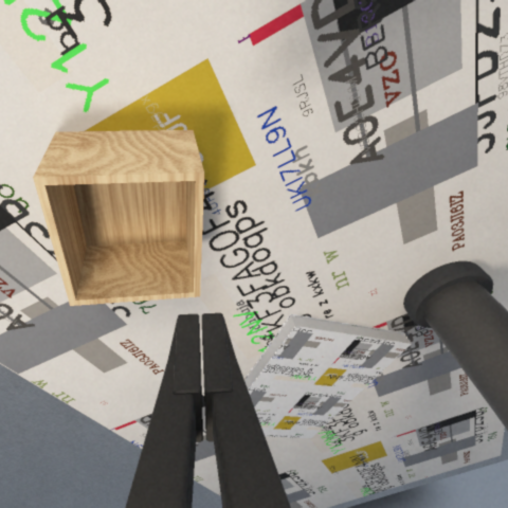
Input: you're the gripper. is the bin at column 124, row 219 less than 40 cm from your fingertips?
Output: yes
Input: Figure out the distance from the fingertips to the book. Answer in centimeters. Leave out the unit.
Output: 38.2
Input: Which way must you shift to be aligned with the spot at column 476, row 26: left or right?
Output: right
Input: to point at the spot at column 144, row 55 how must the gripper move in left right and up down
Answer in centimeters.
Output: 3.2 to the left, 10.0 up
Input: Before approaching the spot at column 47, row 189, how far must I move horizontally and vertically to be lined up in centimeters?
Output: 8.6 to the left, 2.8 up
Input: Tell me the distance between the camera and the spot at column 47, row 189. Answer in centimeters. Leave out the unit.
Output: 21.2
